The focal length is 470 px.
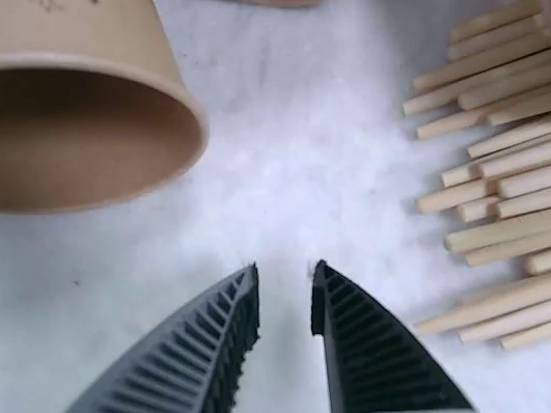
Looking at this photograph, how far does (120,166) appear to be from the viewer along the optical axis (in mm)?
151

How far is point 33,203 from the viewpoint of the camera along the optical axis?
0.14m

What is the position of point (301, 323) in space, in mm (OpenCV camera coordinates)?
(8, 35, 140)

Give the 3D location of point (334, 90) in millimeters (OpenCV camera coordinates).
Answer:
(19, -37, 148)

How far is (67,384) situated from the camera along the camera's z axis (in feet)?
0.49

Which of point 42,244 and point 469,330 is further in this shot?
point 42,244

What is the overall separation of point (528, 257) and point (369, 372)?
0.219ft

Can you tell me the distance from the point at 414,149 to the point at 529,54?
1.67 inches

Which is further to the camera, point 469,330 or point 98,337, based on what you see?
point 98,337

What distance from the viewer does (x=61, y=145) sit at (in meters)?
0.15

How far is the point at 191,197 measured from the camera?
0.15m

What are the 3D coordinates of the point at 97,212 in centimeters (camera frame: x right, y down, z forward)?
(-5.9, 0.2, 15.6)

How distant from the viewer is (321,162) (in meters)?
0.15

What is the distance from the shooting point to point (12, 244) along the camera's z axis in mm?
160

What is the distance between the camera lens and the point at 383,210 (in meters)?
0.14

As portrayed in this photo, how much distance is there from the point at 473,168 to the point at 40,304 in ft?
0.46

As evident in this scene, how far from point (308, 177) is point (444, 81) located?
49mm

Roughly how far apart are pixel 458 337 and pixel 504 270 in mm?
23

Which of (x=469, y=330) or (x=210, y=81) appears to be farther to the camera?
(x=210, y=81)

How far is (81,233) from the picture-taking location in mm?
156

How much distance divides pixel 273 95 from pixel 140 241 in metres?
0.06
